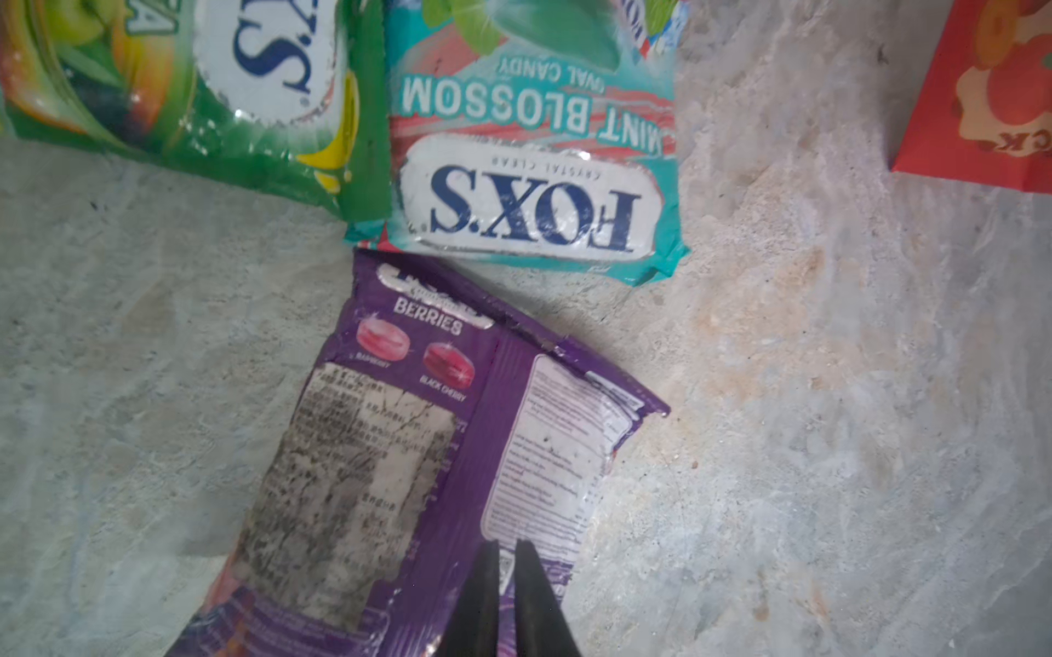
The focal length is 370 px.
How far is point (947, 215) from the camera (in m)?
0.222
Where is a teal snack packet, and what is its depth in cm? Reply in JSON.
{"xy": [535, 167], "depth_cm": 12.1}
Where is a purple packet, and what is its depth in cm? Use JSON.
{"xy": [462, 422], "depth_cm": 12.0}
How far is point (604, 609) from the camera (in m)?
0.177
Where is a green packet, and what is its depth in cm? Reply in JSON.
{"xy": [239, 92], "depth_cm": 10.5}
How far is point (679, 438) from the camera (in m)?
0.182
